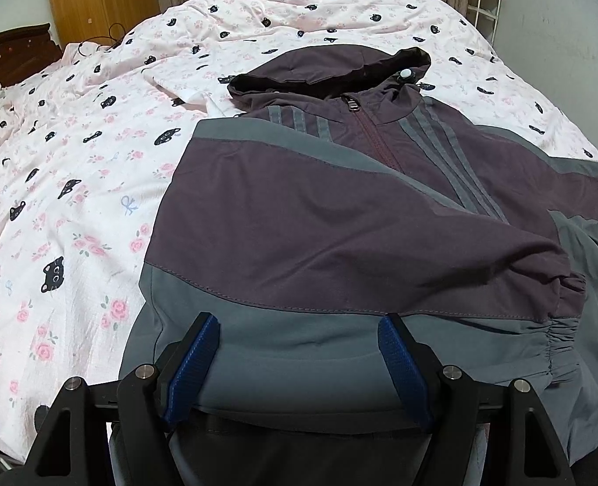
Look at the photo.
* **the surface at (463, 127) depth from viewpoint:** 7.8 inches
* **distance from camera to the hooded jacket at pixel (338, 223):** 4.9 inches
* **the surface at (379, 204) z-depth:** 5.1 inches
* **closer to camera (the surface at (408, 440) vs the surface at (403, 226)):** The surface at (408, 440)
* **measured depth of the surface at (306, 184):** 5.4 inches
